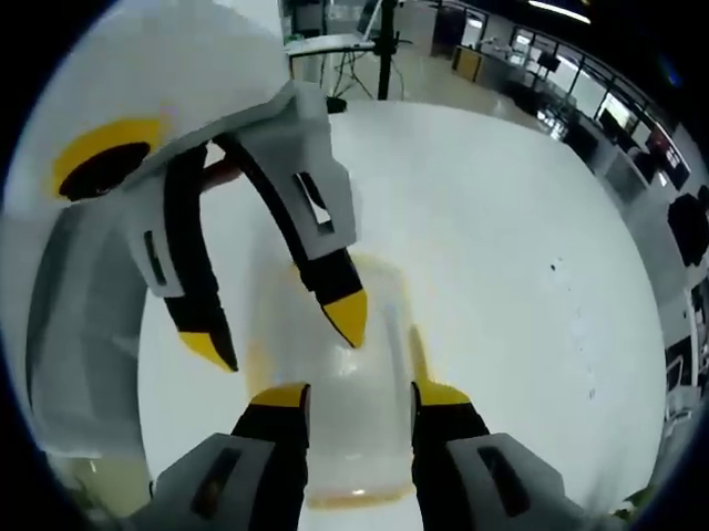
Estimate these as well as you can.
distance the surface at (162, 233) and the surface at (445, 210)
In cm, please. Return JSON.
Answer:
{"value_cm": 31.1}
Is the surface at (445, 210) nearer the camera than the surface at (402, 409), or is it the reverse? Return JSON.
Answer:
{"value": "surface at (402, 409)"}
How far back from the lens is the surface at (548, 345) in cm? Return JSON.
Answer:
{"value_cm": 21.2}
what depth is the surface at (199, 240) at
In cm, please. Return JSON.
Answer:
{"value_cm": 8.7}
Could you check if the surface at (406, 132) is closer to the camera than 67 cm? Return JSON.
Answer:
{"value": true}
